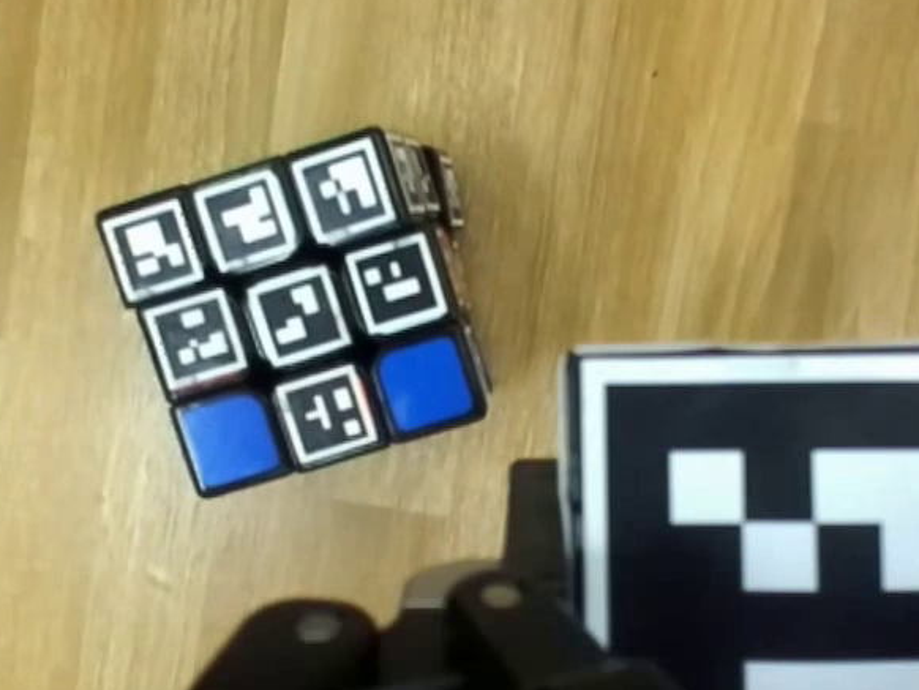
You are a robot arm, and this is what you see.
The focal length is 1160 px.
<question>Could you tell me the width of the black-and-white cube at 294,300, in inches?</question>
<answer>0.6</answer>
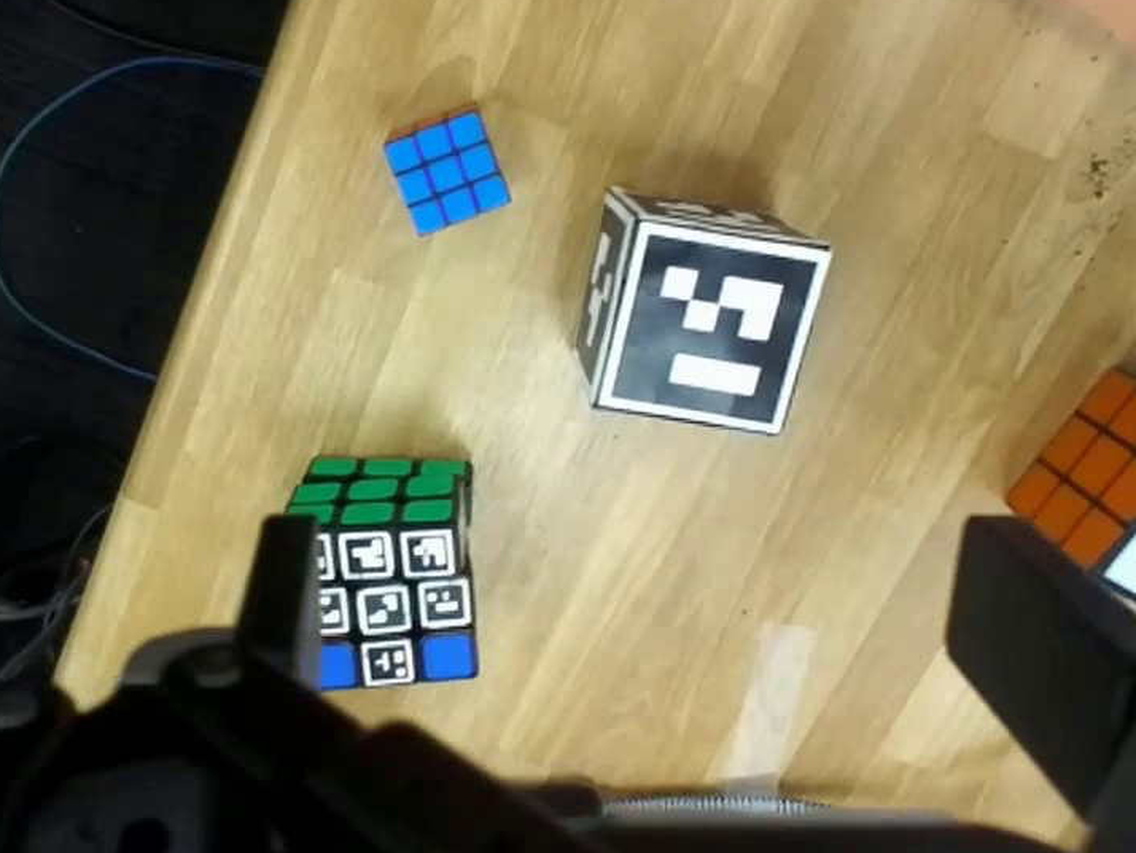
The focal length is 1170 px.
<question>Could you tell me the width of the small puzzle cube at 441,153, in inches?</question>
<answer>1.2</answer>
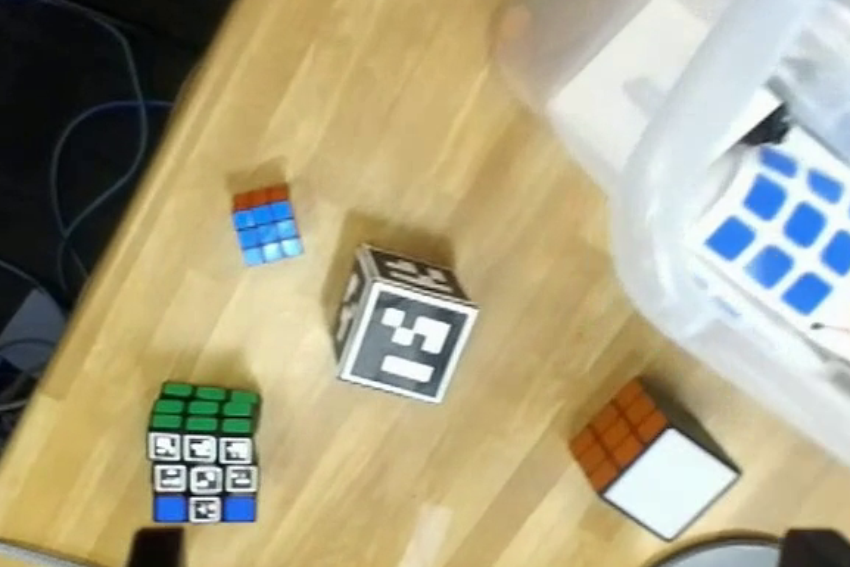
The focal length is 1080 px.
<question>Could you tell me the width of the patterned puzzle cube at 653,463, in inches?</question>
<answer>3.1</answer>
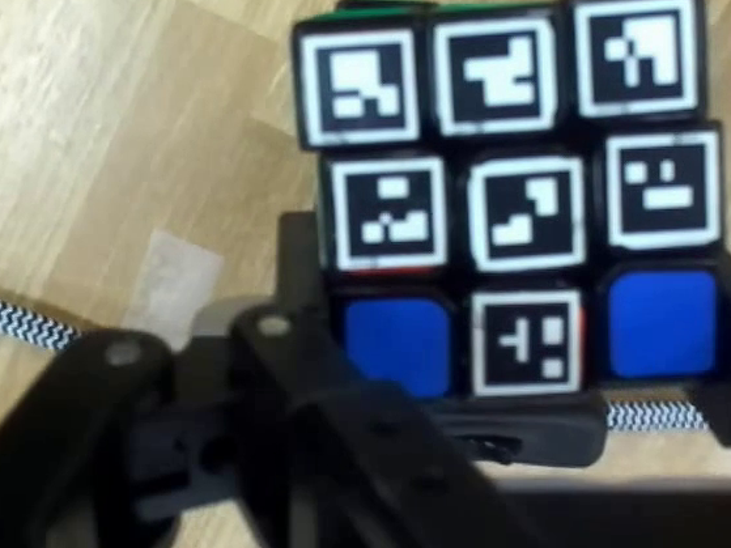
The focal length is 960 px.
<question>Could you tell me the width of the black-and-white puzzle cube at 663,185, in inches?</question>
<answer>0.6</answer>
